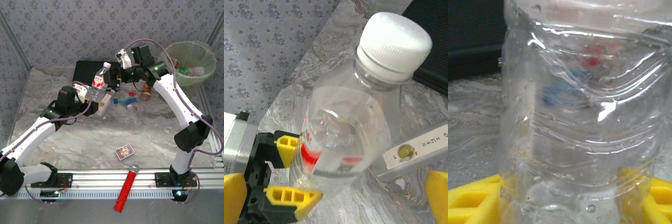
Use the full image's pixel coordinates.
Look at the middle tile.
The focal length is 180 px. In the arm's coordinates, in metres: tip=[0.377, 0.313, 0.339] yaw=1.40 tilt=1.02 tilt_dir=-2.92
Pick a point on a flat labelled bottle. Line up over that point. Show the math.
Flat labelled bottle: at (426, 144)
Going straight down, the gripper lands at: (426, 195)
Gap right in the image ≈ 0.025 m
Gap up in the image ≈ 0.076 m
Image right, in the arm's axes = (cos(yaw), sin(yaw)) = (cos(1.40), sin(1.40)) = (0.170, 0.985)
Image up, in the arm's axes = (-sin(yaw), cos(yaw)) = (-0.985, 0.170)
Move = gap right * image right + gap up * image up = 0.025 * (0.170, 0.985) + 0.076 * (-0.985, 0.170) = (-0.071, 0.038) m
Target = tip + move = (0.377, 0.313) + (-0.071, 0.038) = (0.306, 0.351) m
Length of the move = sqrt((-0.071)^2 + 0.038^2) = 0.081 m
Lined up to begin with (within 0.02 m)? 0.081 >= 0.02, so no
